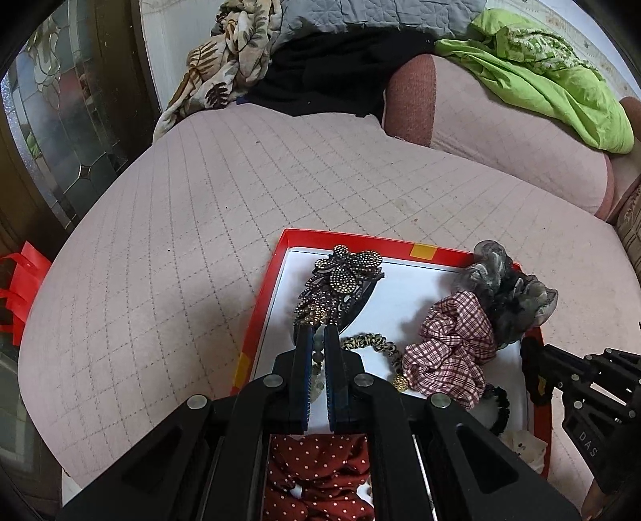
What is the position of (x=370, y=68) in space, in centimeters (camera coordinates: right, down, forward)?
(11.0, -43.3, 39.6)

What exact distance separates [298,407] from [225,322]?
15.7 centimetres

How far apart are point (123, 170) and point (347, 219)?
889mm

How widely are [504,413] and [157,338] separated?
32.3cm

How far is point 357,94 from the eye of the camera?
18.17 inches

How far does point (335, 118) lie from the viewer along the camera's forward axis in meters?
0.452

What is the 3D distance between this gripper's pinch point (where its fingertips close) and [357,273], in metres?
0.063

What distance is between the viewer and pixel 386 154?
39.1cm

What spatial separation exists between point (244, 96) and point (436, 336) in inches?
27.08

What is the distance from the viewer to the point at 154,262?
24.4 cm

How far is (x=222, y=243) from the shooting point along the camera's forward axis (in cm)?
26.0

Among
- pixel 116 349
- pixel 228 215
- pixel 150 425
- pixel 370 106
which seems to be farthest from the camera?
pixel 370 106

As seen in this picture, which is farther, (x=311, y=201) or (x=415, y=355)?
(x=311, y=201)

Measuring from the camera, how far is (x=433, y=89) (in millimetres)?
376

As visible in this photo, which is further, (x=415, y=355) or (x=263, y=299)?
(x=263, y=299)

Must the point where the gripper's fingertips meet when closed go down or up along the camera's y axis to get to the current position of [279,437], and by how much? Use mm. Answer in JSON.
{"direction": "down", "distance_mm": 70}

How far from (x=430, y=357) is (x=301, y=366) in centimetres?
11.4

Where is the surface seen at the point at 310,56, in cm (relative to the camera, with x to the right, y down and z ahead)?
(-2.0, -49.3, 41.5)

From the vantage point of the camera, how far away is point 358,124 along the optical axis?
1.488ft

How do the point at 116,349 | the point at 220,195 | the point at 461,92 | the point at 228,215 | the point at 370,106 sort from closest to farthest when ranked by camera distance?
the point at 116,349
the point at 228,215
the point at 220,195
the point at 461,92
the point at 370,106

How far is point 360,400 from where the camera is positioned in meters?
0.070

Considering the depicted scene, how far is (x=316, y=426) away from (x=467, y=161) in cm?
53.0

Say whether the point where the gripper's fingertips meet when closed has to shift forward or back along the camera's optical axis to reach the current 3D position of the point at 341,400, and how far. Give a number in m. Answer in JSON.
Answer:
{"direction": "back", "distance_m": 0.062}

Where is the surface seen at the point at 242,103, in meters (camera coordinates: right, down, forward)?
(-0.196, -0.422, 0.509)

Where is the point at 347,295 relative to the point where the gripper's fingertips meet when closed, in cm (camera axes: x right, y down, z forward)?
(1.9, -1.7, 3.6)

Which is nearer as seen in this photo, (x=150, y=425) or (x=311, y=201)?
(x=150, y=425)

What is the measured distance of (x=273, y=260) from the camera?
211 millimetres
